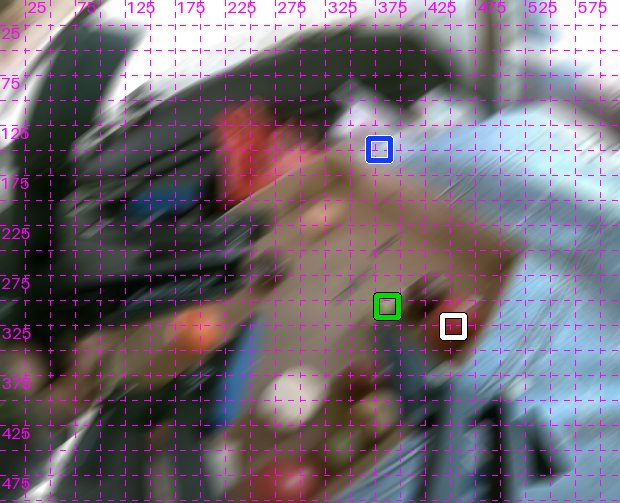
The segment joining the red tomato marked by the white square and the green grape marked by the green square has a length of five centimetres.
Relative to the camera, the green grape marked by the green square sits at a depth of seventeen centimetres.
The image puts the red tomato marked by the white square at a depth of fourteen centimetres.
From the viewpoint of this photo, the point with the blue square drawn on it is thirty-two centimetres away.
